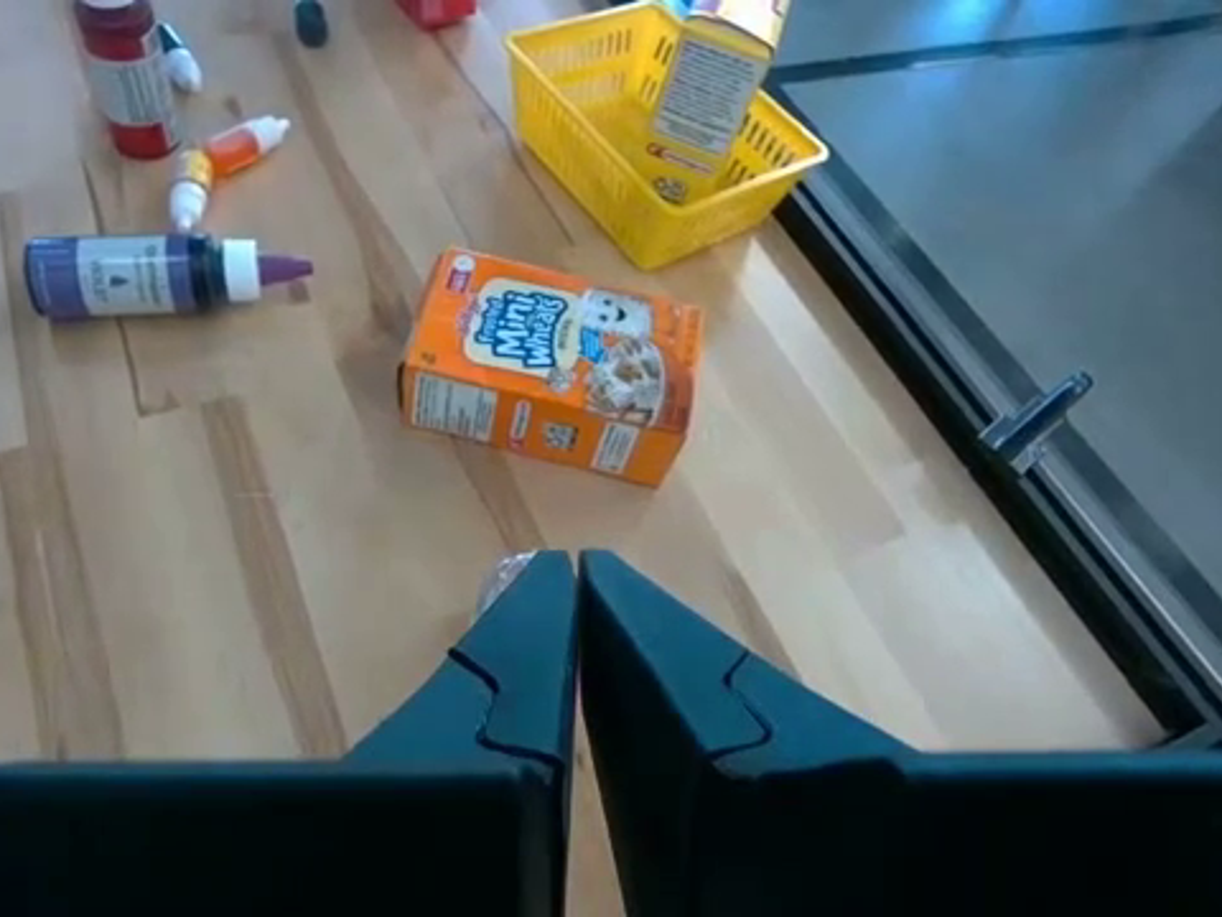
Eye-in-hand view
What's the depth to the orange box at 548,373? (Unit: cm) Around 34.4 cm.
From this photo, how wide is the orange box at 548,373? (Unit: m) Approximately 0.083 m.
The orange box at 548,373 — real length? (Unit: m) It measures roughly 0.120 m.
